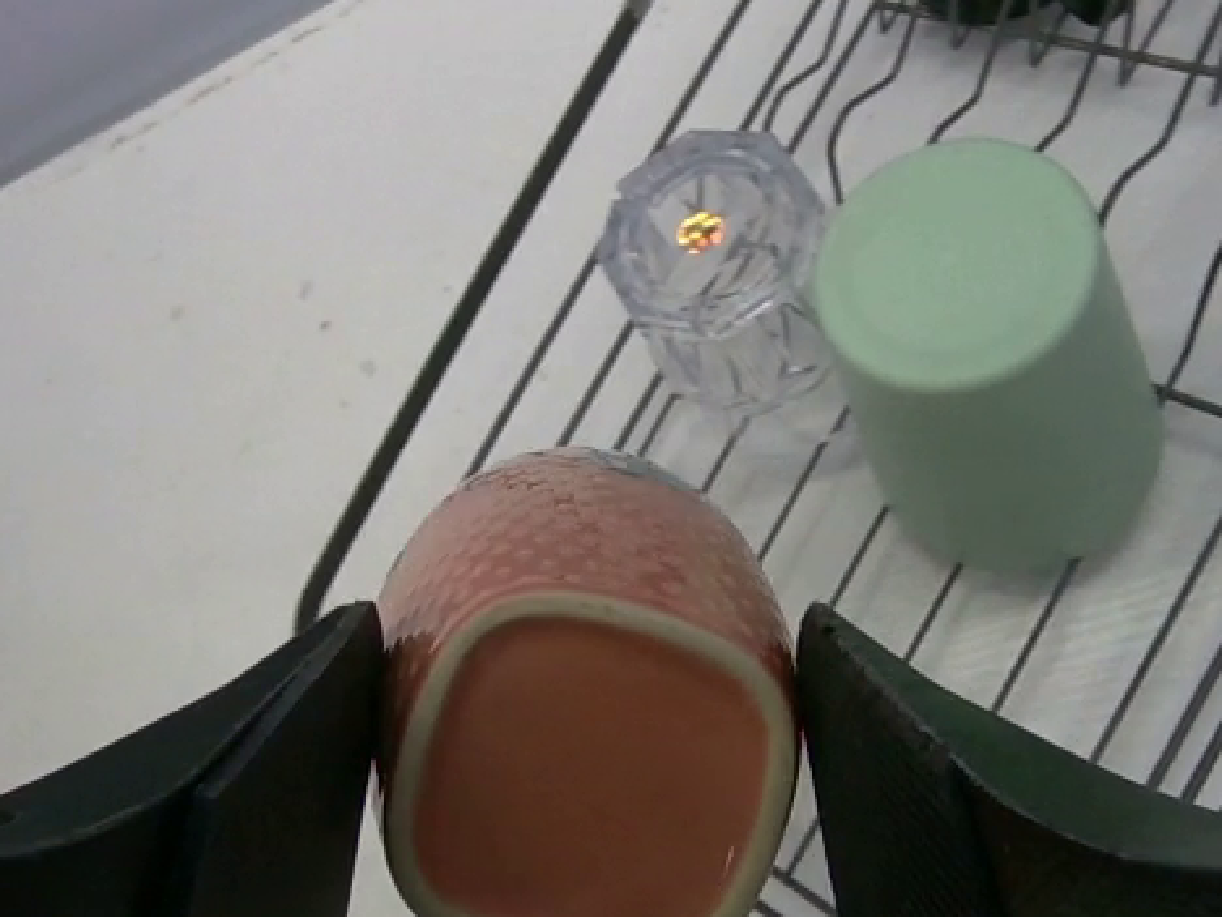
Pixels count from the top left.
Suppose a sheet of paper hides the photo's left half. Would most of the mint green tumbler be hidden?
No.
Gust hitting the mint green tumbler on its centre-facing side: would it move left or right in the photo?
Right.
